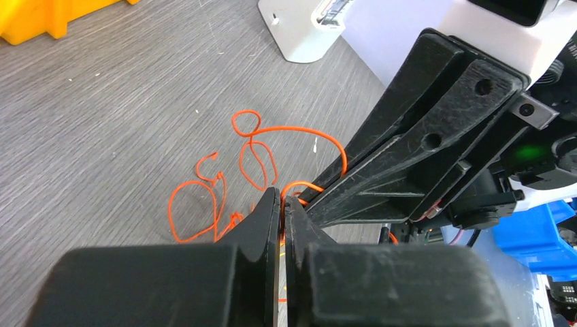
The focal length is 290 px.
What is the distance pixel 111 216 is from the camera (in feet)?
0.734

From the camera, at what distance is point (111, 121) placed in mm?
249

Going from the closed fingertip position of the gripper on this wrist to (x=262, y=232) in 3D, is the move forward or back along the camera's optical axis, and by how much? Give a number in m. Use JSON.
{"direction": "back", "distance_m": 0.058}

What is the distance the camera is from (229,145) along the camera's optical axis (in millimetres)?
316

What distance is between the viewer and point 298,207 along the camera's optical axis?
119 mm

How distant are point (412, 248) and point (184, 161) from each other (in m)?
0.268

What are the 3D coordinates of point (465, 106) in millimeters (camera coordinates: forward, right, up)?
(140, 84, 27)

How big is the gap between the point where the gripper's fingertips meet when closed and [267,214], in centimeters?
4.1

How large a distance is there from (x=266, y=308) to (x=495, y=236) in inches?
29.27

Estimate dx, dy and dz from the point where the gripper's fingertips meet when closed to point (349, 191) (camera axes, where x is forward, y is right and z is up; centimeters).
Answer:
(0.3, 3.5, 0.4)

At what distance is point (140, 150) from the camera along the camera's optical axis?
25.6 cm

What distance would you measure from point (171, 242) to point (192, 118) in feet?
0.411

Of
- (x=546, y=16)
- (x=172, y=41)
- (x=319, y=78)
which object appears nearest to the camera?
(x=546, y=16)

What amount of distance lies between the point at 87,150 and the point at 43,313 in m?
0.242

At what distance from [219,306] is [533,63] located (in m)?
0.171

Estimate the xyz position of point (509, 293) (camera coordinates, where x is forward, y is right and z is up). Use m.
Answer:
(0.588, 0.446, -0.262)

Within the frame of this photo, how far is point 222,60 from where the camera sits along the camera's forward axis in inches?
13.93

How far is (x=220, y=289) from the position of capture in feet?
0.105

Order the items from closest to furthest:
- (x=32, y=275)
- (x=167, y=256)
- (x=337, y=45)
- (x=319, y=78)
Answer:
1. (x=167, y=256)
2. (x=32, y=275)
3. (x=319, y=78)
4. (x=337, y=45)

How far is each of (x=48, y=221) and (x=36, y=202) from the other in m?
0.015

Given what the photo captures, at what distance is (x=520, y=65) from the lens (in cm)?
13.8

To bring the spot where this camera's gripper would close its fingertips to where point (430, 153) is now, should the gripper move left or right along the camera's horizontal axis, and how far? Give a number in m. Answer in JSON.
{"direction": "right", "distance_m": 0.074}

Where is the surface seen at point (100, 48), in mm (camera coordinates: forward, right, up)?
(267, -173, 106)

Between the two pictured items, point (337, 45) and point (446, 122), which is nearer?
point (446, 122)

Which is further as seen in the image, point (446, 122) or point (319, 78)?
point (319, 78)

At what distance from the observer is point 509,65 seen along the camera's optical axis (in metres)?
0.140

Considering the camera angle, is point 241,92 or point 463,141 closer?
point 463,141
